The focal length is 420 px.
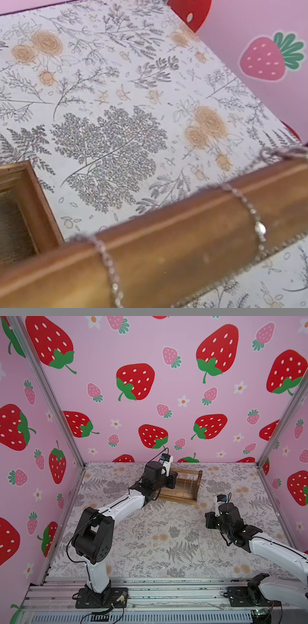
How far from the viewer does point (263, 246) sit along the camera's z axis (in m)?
0.107

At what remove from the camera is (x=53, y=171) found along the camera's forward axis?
0.377 meters

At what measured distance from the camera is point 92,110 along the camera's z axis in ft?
1.451

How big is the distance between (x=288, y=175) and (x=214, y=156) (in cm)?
38.1

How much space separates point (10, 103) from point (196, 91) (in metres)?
0.250

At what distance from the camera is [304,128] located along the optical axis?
672 mm

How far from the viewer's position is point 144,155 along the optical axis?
444mm

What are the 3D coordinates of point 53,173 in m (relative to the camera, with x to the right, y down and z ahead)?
(-0.092, 0.018, 0.376)

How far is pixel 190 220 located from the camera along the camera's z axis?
95 millimetres

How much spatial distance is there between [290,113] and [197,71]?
170 mm

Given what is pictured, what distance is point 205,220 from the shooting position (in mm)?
97

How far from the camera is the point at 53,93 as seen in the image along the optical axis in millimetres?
426

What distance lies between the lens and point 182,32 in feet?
2.012

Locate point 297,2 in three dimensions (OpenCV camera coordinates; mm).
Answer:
(183, -193, 612)

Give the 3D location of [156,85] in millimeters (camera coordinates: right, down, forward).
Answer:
(-1, -78, 518)
